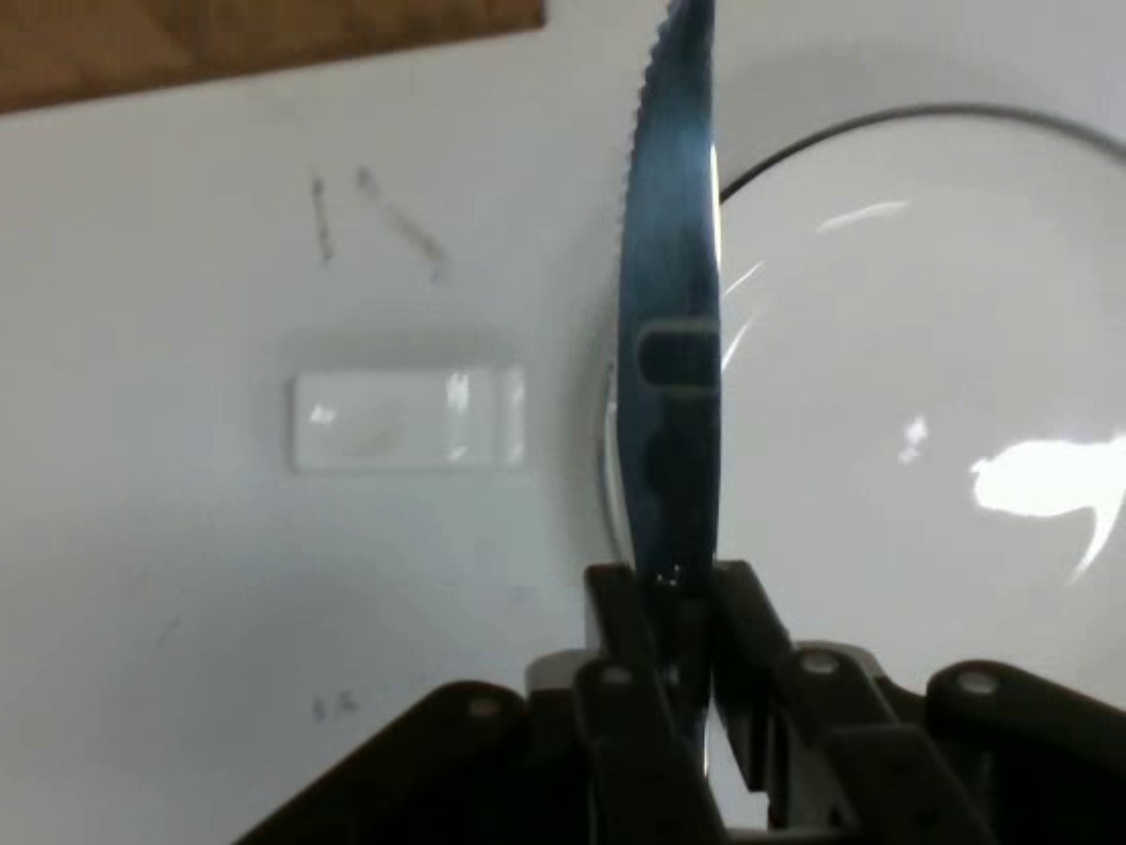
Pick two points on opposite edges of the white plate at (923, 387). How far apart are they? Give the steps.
Real size ≈ 16.6 cm
Opposite edges: (923, 119), (923, 683)
Size in pixels = 683 - 119 = 564 px
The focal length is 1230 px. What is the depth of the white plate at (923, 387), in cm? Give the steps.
Distance from the camera = focal length × real size / size in pixels = 1230 × 16.6 / 564 = 36.2 cm
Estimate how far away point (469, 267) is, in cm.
39.2
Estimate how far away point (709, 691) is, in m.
0.184
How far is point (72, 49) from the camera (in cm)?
36.8
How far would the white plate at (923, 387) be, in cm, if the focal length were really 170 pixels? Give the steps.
Distance from the camera = focal length × real size / size in pixels = 170 × 16.6 / 564 = 5.0 cm
